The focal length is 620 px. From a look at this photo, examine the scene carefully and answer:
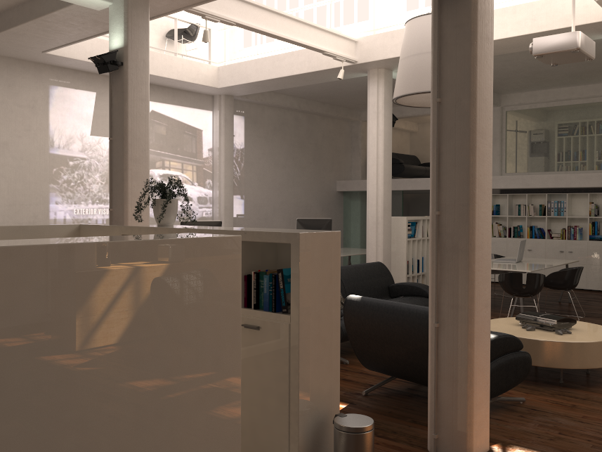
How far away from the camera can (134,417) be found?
11.8 ft

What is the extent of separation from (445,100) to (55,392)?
3747 mm

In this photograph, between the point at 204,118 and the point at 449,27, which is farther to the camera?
the point at 204,118

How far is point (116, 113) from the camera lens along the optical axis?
819cm

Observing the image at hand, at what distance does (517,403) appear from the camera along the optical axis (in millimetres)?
6800

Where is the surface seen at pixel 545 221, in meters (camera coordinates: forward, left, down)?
(17.09, -6.63, -0.14)

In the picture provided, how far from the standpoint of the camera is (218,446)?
412 centimetres

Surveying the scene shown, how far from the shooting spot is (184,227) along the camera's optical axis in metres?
5.80

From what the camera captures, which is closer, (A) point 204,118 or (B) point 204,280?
(B) point 204,280

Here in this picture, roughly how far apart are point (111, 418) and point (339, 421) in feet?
6.42

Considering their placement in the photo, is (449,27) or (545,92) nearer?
(449,27)

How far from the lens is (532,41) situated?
10.9 metres

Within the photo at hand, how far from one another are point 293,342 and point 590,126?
47.6ft

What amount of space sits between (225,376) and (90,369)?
105 cm

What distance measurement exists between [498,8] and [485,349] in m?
8.50

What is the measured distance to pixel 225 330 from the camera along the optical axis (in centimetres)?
415

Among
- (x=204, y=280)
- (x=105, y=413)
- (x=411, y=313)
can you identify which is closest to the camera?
(x=105, y=413)

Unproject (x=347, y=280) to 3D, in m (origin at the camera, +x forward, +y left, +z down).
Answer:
(10.21, -0.75, 0.88)

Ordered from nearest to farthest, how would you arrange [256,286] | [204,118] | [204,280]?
[204,280]
[256,286]
[204,118]

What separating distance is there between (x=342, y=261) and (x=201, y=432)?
55.7 ft

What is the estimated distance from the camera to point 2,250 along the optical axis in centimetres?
297

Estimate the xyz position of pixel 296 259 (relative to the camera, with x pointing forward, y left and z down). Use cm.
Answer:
(476, 4, 25)

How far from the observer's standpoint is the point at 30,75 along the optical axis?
12300 mm
